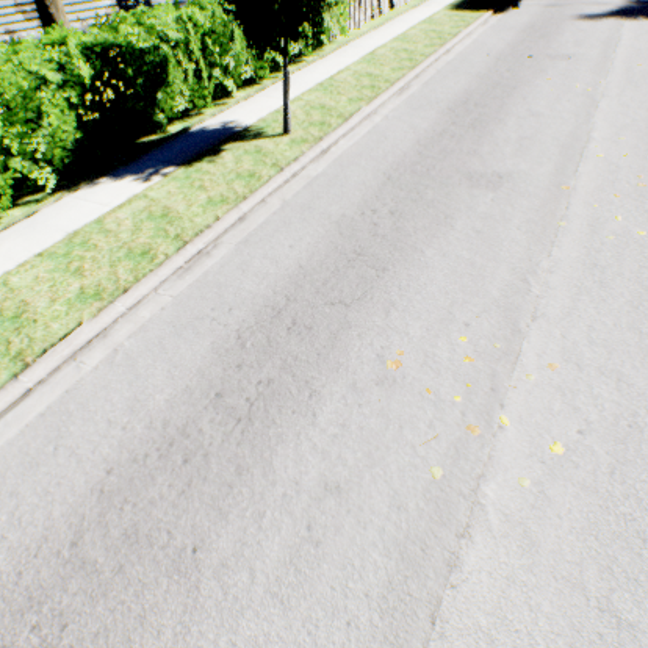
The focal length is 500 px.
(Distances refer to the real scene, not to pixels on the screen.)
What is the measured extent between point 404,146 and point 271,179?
9.19 feet

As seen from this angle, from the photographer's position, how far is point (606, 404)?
4.74 metres

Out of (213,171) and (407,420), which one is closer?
(407,420)

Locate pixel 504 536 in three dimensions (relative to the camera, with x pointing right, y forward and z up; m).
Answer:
(1.33, 3.90, -1.55)

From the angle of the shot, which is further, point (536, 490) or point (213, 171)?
point (213, 171)

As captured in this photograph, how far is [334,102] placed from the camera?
1135 centimetres

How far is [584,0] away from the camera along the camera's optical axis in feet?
62.6

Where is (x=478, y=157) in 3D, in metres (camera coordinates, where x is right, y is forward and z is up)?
(2.74, 8.87, 3.00)

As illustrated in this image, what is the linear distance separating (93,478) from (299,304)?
286 cm

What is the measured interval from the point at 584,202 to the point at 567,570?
5590 millimetres

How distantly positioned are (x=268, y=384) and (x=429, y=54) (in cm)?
1287

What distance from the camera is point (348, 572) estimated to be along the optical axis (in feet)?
12.3

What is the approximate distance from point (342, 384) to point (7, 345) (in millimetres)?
3840

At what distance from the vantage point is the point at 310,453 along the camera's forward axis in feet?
14.7

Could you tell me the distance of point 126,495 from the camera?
4.26 metres

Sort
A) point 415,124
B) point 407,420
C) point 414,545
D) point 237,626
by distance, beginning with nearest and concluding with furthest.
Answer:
1. point 237,626
2. point 414,545
3. point 407,420
4. point 415,124

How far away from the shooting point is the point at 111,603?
3643mm

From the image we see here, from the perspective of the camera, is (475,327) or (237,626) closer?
(237,626)

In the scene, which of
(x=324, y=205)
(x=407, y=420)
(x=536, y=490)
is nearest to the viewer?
(x=536, y=490)

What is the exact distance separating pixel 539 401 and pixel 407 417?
1232 mm

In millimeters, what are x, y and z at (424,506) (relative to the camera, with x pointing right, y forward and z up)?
(781, 4089, -1413)

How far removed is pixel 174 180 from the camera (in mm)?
8626

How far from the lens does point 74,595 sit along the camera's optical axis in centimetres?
369
